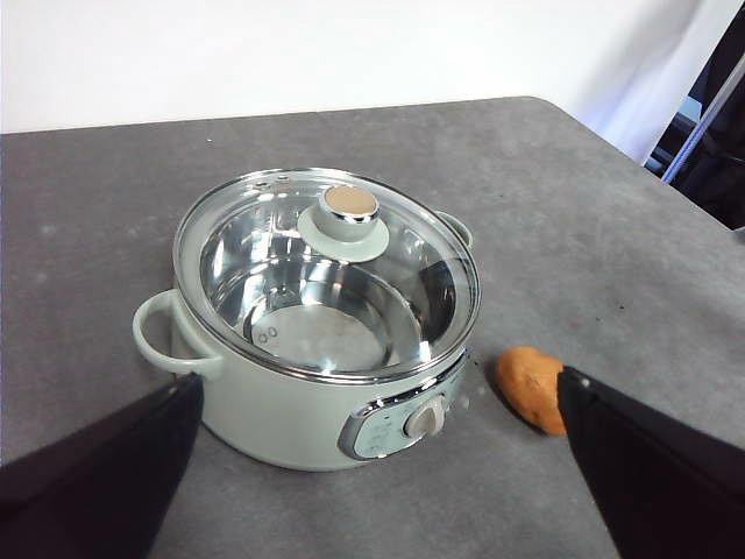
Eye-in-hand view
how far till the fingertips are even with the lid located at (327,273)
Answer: 38.2 cm
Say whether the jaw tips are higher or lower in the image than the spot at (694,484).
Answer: higher
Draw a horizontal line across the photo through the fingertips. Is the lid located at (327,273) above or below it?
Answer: above
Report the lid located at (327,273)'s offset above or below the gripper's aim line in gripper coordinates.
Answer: 10.6 cm down
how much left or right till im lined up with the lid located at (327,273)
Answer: 5.4 cm to the left
